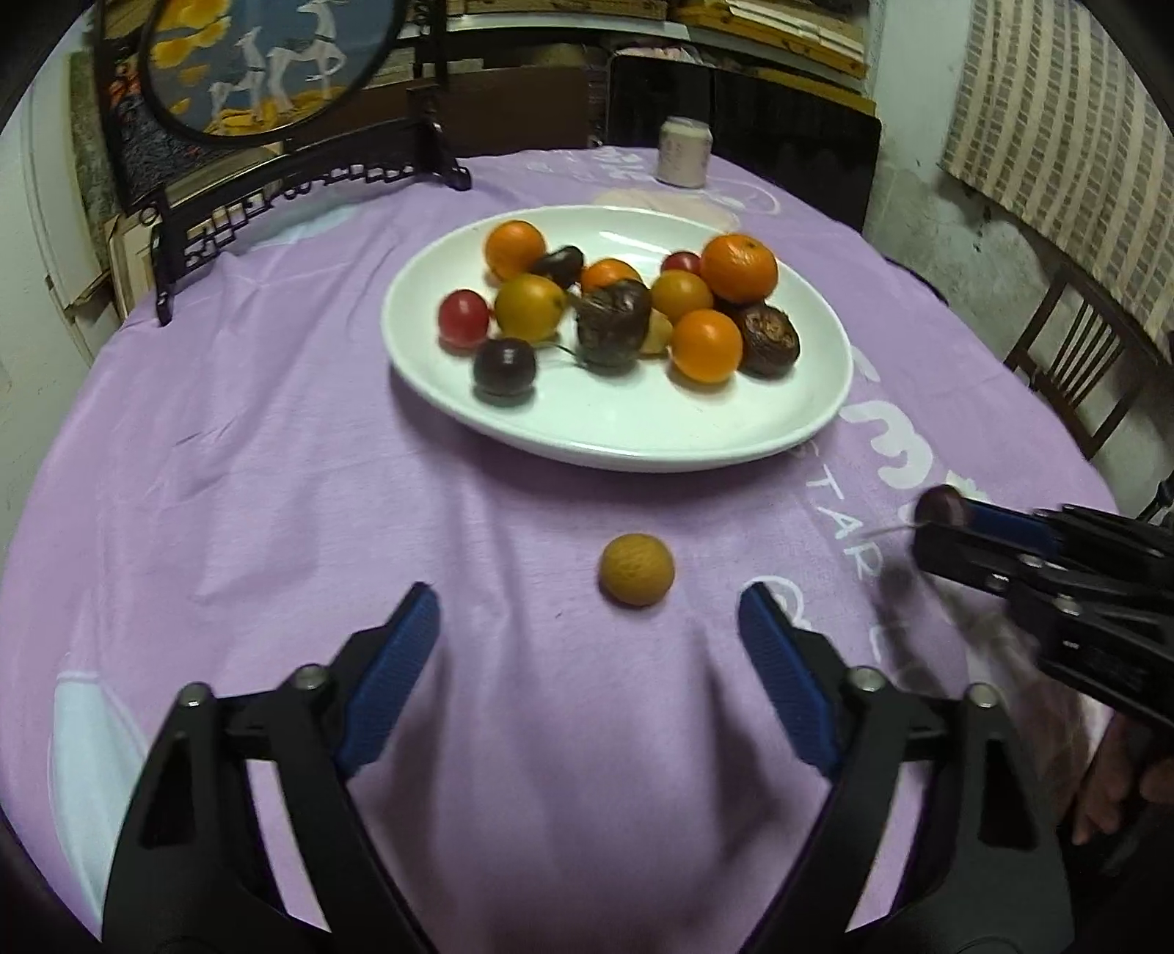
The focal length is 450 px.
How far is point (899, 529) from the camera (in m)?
0.175
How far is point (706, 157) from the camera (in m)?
0.451
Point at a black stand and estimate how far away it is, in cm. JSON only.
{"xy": [293, 168], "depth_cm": 33.8}
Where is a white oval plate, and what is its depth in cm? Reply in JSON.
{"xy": [624, 433], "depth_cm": 19.5}
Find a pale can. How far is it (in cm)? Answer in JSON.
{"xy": [684, 150], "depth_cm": 43.9}
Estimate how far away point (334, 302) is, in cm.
26.3
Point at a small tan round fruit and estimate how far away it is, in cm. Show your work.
Position in the image: (636, 569)
Edge pixels: (597, 571), (675, 571)
Size in the image = 675 − 597 = 78 px
Actual size ≈ 2.6 cm
Distance = focal length × actual size ÷ size in the image = 450 × 2.6 ÷ 78 = 15.0 cm
